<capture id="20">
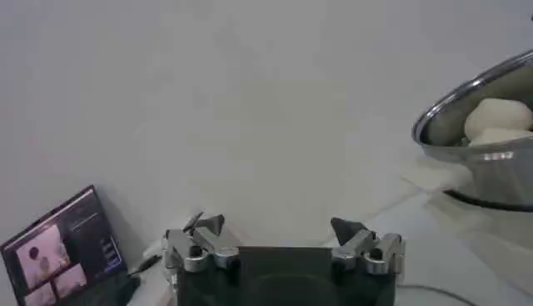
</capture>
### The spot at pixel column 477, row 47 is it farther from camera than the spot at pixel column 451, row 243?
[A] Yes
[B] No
[A]

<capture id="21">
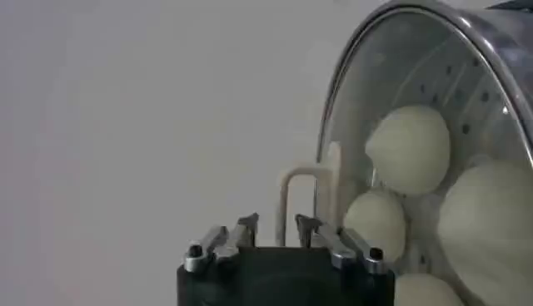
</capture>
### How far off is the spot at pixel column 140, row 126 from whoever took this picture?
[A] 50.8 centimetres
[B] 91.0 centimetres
[A]

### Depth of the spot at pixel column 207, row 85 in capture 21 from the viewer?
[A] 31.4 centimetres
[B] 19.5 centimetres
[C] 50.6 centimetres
[C]

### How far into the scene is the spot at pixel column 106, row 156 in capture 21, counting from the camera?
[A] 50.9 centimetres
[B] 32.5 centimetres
[A]

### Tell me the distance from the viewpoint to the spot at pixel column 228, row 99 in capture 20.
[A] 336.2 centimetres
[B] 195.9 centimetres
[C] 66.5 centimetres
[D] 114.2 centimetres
[C]

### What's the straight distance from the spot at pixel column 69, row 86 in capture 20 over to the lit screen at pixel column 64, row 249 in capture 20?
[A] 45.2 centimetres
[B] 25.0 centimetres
[A]

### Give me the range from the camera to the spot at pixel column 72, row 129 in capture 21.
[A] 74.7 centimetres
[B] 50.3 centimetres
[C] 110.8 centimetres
[B]

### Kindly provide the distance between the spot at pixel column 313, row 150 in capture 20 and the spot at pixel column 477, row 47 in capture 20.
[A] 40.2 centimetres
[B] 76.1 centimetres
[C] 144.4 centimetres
[A]

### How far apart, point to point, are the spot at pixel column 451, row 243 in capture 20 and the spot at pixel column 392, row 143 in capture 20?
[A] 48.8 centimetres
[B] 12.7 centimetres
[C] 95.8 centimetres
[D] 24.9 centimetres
[D]

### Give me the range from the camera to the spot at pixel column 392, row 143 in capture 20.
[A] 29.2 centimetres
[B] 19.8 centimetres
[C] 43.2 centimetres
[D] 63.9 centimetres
[D]

